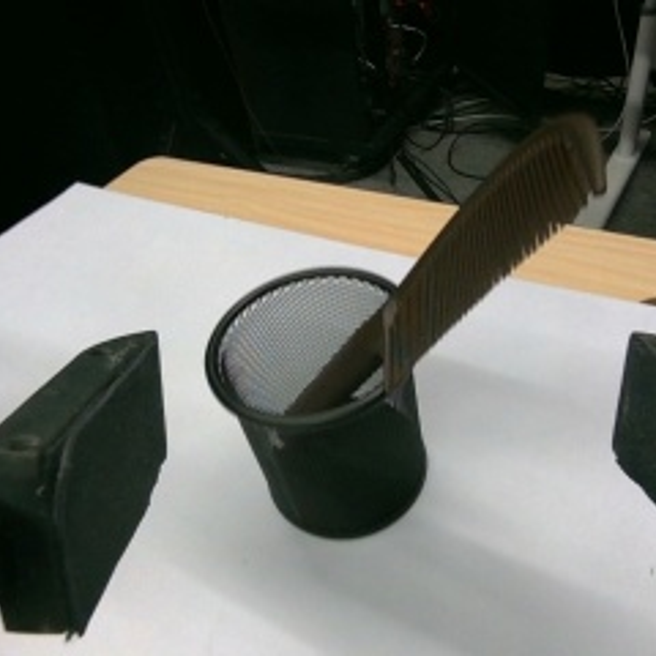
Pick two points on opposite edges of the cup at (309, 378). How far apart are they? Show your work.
Actual span ≈ 12.5 cm
Endpoints: (287, 277), (345, 536)
Apparent span = sqrt((345 - 287)^2 + (536 - 277)^2) = 265 px
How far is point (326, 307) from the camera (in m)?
0.280
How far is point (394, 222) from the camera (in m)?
0.498
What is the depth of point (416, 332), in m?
0.209
